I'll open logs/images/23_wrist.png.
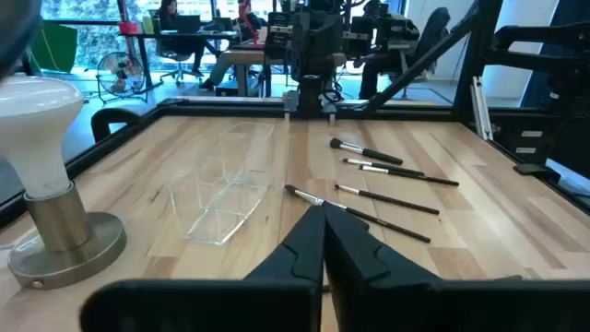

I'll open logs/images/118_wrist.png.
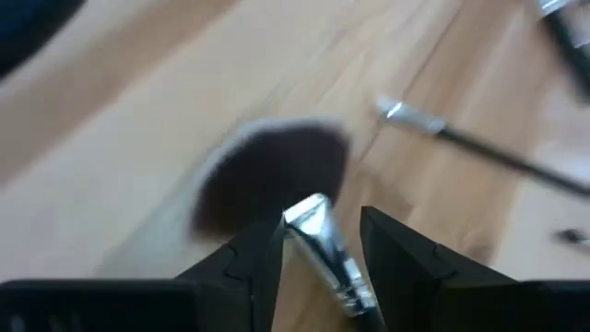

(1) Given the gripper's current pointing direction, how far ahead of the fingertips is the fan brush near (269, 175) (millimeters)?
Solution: Close to 28mm.
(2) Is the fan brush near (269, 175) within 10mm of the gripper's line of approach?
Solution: no
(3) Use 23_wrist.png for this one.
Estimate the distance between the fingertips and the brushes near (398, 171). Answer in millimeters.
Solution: Close to 393mm.
